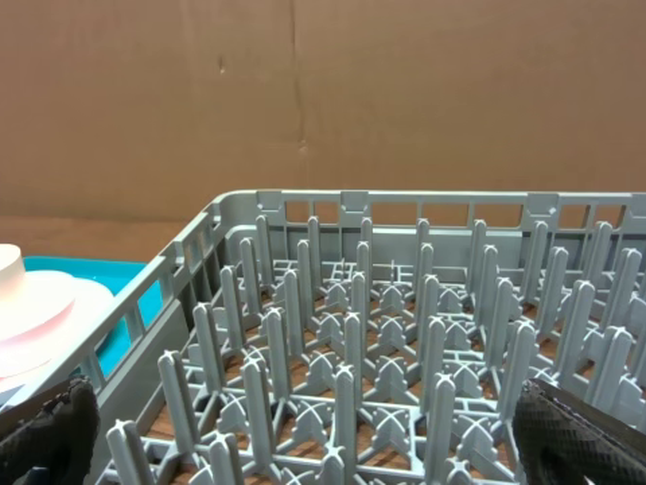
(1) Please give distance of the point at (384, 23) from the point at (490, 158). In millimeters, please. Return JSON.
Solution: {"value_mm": 209}
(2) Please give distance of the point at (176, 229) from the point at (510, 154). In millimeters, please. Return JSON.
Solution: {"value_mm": 476}
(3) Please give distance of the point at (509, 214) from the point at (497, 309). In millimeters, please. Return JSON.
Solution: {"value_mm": 180}
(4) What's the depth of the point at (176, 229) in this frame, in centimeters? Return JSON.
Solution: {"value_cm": 65.7}
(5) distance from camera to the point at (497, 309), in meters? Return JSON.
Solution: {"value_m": 0.333}
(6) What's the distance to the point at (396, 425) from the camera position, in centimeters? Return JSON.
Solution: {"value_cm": 28.4}
